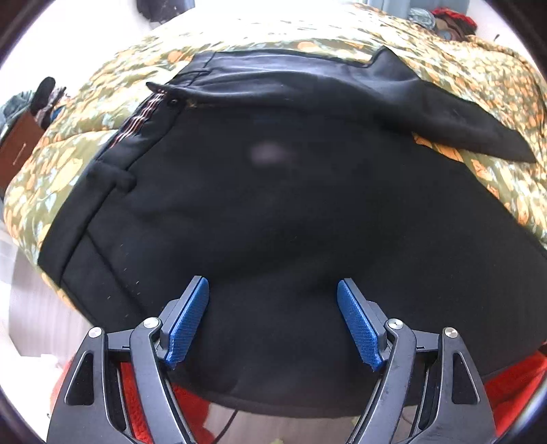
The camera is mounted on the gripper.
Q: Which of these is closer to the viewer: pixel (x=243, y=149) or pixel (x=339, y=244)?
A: pixel (x=339, y=244)
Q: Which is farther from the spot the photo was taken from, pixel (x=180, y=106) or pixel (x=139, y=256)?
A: pixel (x=180, y=106)
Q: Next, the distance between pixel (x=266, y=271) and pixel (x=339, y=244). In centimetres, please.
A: approx. 4.3 cm
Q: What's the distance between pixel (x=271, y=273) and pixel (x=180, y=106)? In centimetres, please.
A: approx. 16.0 cm
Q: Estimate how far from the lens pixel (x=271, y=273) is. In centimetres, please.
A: approx. 10.7 cm
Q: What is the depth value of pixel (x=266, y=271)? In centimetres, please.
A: approx. 10.7 cm
